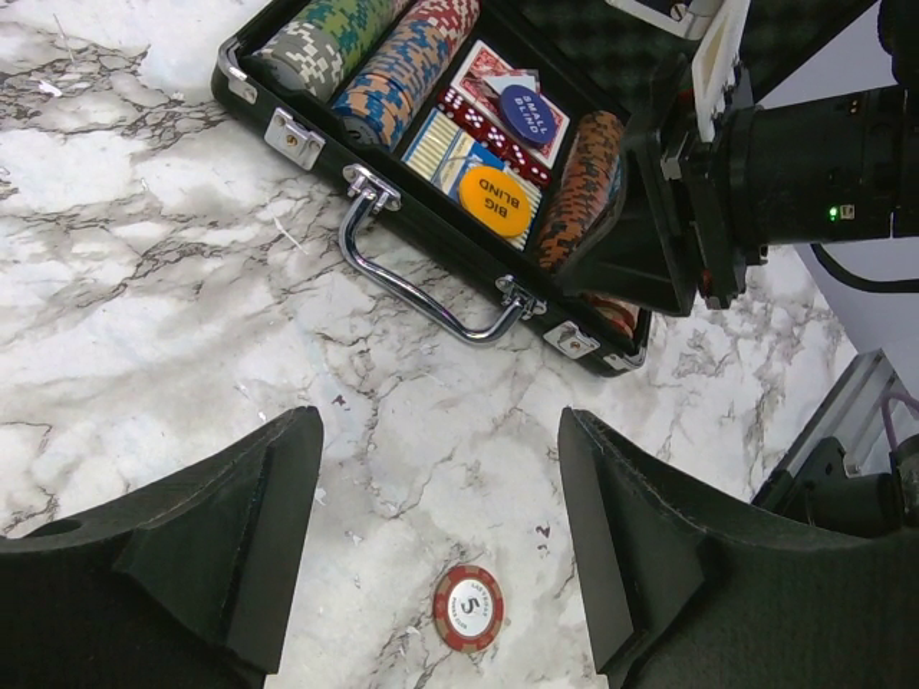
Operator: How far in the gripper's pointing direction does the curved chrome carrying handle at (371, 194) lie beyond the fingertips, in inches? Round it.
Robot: The curved chrome carrying handle at (371, 194) is 7 inches ahead.
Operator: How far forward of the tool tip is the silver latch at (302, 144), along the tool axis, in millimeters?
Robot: 182 millimeters forward.
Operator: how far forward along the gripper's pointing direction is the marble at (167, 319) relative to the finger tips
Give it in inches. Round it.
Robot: That'd be 4 inches.
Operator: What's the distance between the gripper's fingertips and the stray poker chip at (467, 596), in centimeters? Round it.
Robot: approx 16 centimeters
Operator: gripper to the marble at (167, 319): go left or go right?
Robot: That's left.
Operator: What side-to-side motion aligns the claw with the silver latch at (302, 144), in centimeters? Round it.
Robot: Maybe 8 centimeters to the left.
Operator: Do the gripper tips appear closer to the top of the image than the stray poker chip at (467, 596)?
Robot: Yes.
